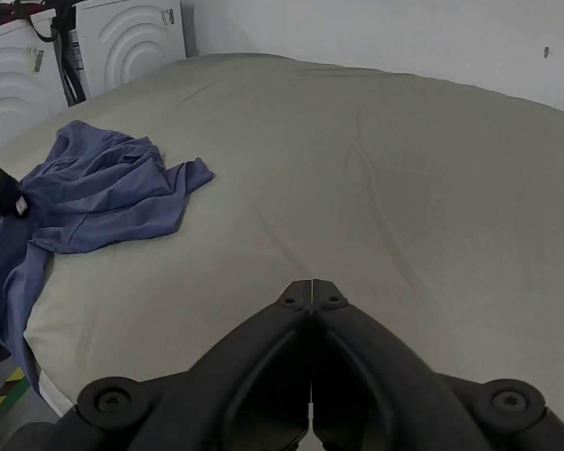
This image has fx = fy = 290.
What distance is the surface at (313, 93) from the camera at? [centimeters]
It's about 67.0cm away.

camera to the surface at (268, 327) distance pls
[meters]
Its depth is about 0.087m.

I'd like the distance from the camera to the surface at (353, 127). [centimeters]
About 51.9cm.

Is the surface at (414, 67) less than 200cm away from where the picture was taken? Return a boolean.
True

